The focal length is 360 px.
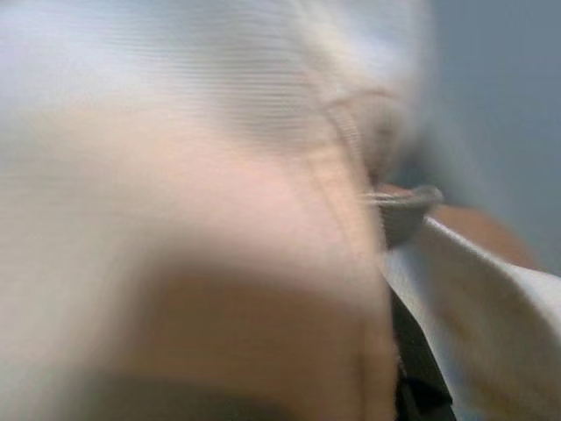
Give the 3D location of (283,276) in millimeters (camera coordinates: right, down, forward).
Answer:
(0, 11, 61)

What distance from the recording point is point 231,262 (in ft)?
0.186

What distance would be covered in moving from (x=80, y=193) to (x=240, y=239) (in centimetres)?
2.9

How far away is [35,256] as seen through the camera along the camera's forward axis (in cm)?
5.6

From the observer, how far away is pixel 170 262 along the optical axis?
55mm

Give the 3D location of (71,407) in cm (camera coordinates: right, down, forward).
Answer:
(-2.6, 2.4, 4.4)

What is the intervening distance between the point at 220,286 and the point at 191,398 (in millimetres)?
15

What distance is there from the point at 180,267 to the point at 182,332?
1.0cm

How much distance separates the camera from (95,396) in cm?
4.4

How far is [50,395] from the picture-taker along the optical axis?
0.145 ft

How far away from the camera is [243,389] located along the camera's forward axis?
4.6 cm

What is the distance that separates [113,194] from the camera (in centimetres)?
6.1

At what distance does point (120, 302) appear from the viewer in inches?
2.01

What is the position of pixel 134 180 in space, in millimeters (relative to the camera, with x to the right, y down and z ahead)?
(-26, -6, 62)

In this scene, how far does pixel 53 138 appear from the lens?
67mm

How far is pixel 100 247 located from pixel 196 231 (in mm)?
15
